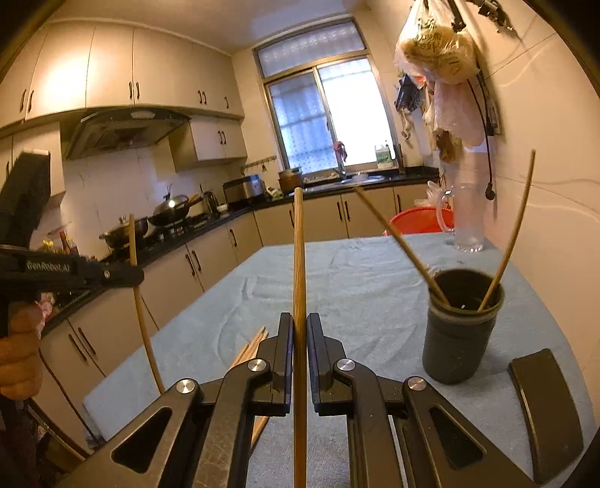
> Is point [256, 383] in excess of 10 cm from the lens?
No.
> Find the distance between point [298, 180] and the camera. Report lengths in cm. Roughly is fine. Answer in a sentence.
Point [298, 180] sits 200 cm from the camera.
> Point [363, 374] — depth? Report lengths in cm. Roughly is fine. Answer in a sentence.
From the lens, point [363, 374] is about 7 cm away.
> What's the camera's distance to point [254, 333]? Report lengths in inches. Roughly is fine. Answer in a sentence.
Measured from the camera, point [254, 333] is 14 in away.
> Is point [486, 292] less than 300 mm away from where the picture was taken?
Yes.
